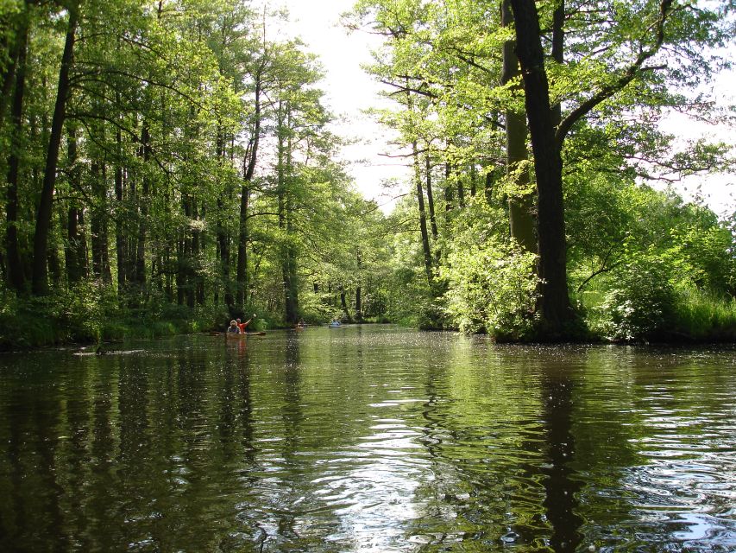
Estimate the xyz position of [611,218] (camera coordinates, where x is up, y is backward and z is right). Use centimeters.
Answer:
(203, -1991, 849)

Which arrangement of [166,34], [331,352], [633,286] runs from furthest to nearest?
[166,34]
[331,352]
[633,286]

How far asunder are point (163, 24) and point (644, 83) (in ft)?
57.4

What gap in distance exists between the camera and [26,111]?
21.4 metres

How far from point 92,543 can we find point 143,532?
0.22m

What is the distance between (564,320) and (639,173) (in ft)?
21.2

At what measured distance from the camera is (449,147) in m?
17.3

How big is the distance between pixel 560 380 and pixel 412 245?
28.5m

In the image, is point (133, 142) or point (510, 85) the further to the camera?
point (133, 142)

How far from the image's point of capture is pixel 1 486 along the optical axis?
140 inches

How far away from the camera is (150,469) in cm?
386

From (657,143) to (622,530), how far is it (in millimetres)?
17917

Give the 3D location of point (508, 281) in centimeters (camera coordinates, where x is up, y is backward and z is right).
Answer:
(-13, -1567, 386)

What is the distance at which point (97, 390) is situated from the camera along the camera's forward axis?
7.93m

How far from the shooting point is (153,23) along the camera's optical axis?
18.5m

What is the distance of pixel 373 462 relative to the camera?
392cm

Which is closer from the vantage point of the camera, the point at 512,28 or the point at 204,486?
the point at 204,486

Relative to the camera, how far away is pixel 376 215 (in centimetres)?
3353

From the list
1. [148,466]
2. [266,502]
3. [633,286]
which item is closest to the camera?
[266,502]

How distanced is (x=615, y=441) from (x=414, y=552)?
2.46 metres

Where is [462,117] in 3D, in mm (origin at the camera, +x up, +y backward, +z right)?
(4608, -16516, 2723)

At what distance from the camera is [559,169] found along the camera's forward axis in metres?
14.3
